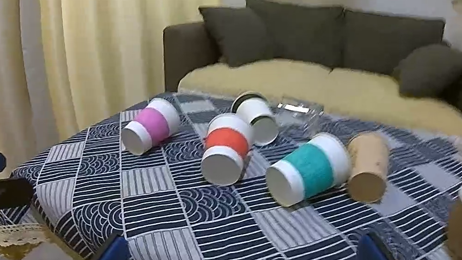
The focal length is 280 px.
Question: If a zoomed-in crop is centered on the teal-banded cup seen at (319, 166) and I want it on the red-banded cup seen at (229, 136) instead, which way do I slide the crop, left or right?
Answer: Left.

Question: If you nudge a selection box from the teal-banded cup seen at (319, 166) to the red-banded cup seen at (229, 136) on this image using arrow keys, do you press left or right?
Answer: Left.

